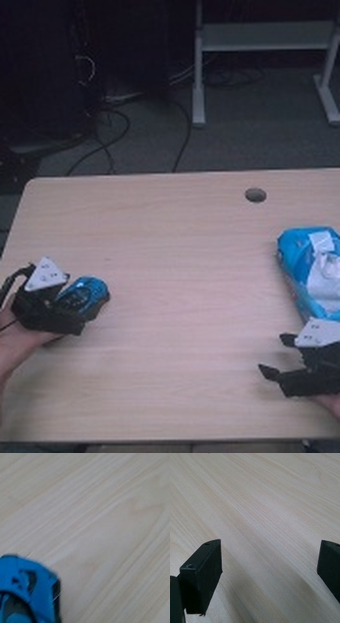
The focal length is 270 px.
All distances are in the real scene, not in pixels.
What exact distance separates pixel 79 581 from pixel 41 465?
127 mm

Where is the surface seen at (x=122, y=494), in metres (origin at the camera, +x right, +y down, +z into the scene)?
(0.030, -0.036, 0.237)

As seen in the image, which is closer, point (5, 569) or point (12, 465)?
point (5, 569)

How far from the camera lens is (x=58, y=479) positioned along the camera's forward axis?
0.801 ft

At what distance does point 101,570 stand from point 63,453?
0.442 feet

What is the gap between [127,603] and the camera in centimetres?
17.6

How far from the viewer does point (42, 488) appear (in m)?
0.236

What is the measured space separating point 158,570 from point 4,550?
110mm

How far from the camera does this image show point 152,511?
0.743 feet

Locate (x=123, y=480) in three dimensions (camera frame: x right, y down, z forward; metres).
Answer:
(0.032, -0.050, 0.247)

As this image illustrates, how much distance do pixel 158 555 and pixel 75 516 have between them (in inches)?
2.71

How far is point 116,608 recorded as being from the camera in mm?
173

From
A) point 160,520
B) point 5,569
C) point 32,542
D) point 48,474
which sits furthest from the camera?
point 48,474

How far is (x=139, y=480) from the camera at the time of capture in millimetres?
248

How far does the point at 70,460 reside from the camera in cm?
26.1

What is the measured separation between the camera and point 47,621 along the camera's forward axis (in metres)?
0.134

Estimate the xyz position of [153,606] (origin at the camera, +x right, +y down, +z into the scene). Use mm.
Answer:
(43, 44, 176)

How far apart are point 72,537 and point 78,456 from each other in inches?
3.90

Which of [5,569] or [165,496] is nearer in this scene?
[5,569]

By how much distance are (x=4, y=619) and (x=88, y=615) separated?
58 mm

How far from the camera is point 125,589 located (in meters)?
0.182

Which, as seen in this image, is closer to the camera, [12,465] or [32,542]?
[32,542]

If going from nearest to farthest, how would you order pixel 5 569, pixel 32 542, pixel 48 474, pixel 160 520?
1. pixel 5 569
2. pixel 32 542
3. pixel 160 520
4. pixel 48 474
